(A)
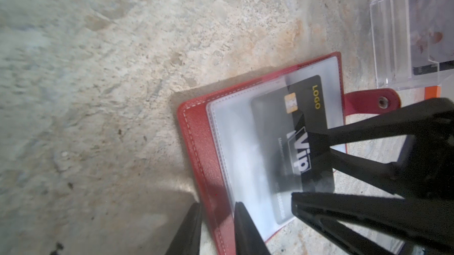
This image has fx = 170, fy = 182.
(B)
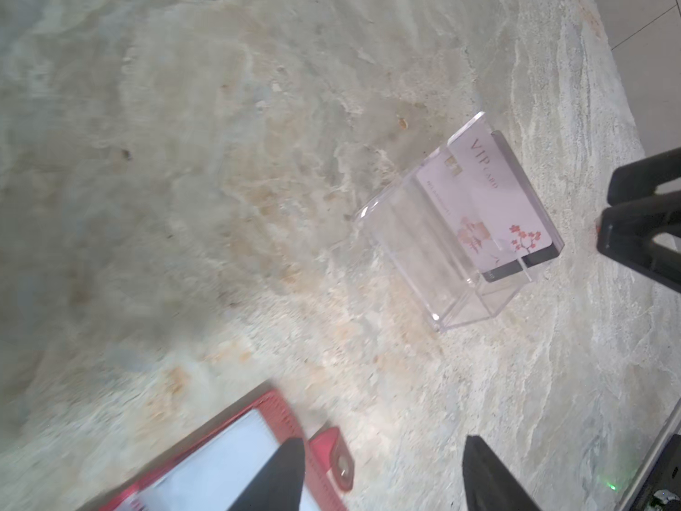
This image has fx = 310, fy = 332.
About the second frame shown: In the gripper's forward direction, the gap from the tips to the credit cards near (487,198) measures 14.2 cm.
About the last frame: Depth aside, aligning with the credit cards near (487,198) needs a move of 7.2 cm right and 3.9 cm up.
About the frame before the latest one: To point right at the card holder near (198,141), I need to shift 1.0 cm left and 3.3 cm up.
